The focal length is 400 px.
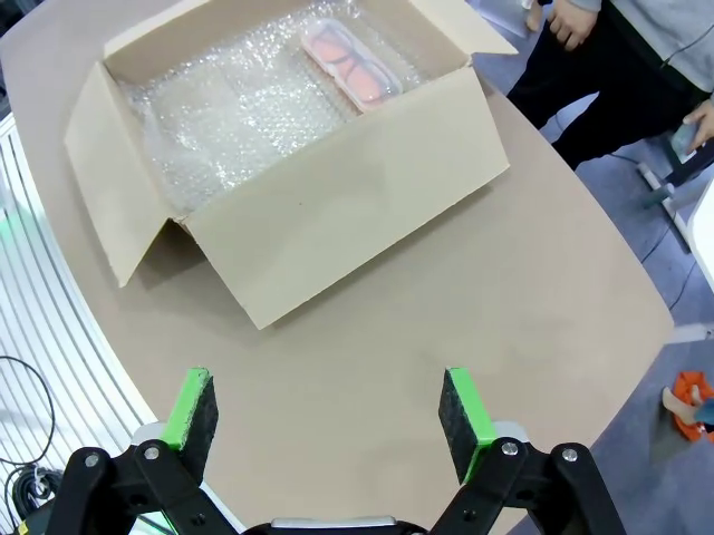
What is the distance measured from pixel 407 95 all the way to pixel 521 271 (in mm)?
241

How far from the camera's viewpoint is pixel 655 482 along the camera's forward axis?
4.154ft

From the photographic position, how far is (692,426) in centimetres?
125.6

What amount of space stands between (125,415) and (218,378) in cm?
25.6

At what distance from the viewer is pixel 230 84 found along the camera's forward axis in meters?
0.46

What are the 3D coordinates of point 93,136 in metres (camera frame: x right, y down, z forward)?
(-0.297, -0.157, 0.366)

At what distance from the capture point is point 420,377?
0.42m

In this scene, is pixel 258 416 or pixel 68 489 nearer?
pixel 68 489

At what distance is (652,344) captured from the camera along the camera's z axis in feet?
1.49

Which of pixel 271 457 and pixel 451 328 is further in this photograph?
pixel 451 328

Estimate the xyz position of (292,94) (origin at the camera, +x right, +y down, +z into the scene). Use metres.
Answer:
(-0.081, -0.226, 0.463)

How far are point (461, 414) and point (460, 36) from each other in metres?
0.45

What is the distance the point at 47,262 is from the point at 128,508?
66.7 cm

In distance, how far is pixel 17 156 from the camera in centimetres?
53.4

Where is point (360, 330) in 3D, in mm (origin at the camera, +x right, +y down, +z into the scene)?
(3, 58, 427)

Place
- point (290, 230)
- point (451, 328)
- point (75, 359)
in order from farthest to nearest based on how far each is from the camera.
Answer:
1. point (75, 359)
2. point (451, 328)
3. point (290, 230)

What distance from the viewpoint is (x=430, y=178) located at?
410mm

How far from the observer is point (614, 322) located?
1.490 feet

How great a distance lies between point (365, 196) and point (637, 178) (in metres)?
1.77

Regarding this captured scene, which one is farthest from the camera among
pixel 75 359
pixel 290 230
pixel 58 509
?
pixel 75 359

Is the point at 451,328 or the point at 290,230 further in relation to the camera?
the point at 451,328

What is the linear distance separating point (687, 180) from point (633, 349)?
1.75 m

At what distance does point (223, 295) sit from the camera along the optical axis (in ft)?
1.38
